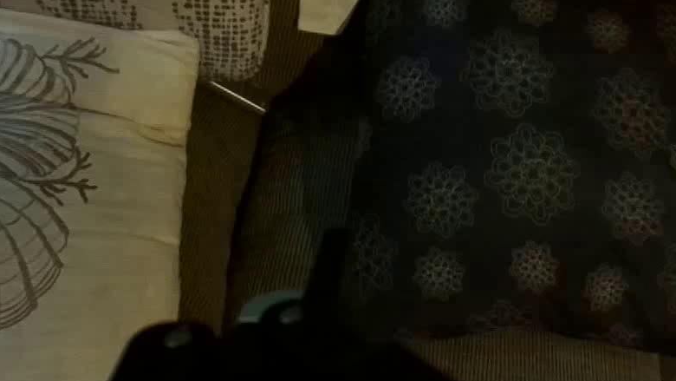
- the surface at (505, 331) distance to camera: 73.4 centimeters
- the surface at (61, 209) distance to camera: 58.4 centimeters
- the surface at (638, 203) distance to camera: 66.3 centimeters
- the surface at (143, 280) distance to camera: 59.7 centimeters
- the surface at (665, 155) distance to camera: 68.3 centimeters
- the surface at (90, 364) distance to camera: 56.1 centimeters
